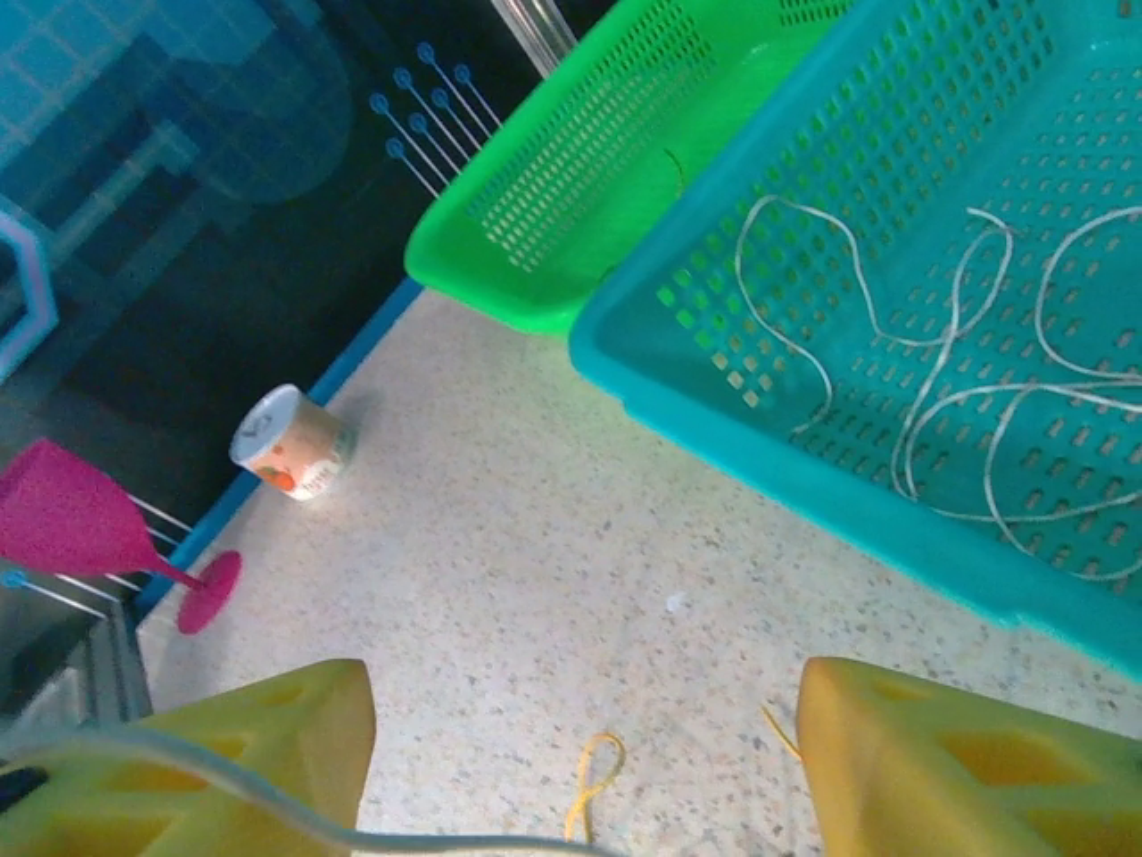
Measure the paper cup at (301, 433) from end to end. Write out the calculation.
Physical size ≈ 7.0 cm
Edges: (266, 481), (321, 408)
Size in the image = sqrt((321 - 266)^2 + (481 - 408)^2) = 91 px
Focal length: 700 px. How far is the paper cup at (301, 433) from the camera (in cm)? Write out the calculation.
Depth = focal length * physical size / size in the image = 700 * 7.0 / 91 = 53.8 cm
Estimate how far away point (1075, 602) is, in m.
0.136
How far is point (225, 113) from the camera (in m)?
0.614
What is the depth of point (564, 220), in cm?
54.2
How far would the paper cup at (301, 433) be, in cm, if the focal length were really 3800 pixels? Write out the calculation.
Depth = focal length * physical size / size in the image = 3800 * 7.0 / 91 = 292.3 cm
